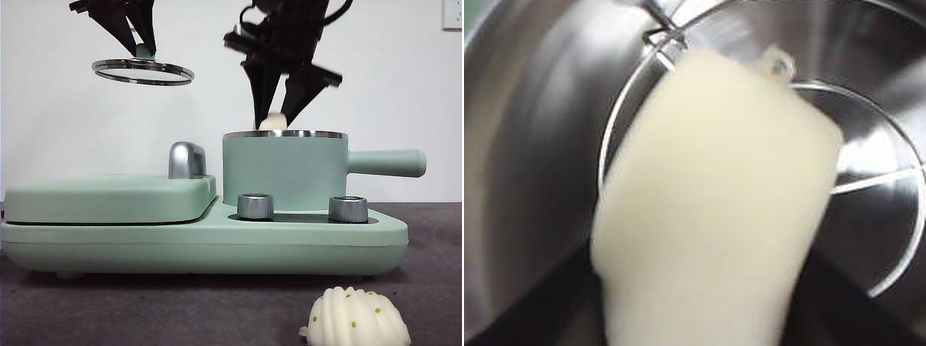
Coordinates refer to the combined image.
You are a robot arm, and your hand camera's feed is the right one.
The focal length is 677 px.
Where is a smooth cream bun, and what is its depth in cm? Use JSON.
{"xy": [709, 249], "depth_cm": 10.1}
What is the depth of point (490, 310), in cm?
14.9
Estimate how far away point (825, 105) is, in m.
0.19
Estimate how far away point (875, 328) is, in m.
0.09
